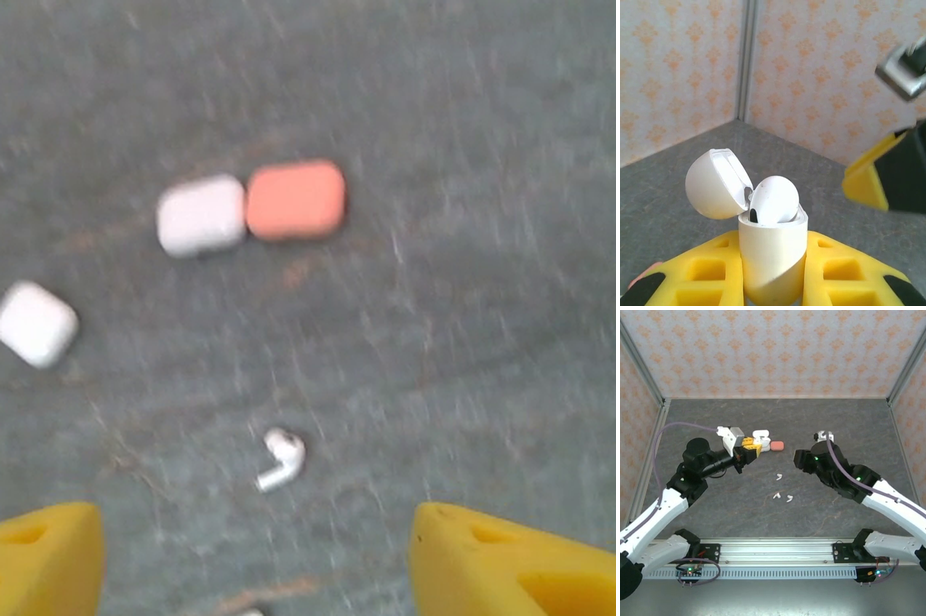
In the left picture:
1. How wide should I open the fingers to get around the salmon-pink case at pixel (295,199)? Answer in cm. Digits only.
6.1
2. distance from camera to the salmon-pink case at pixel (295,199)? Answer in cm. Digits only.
36.8
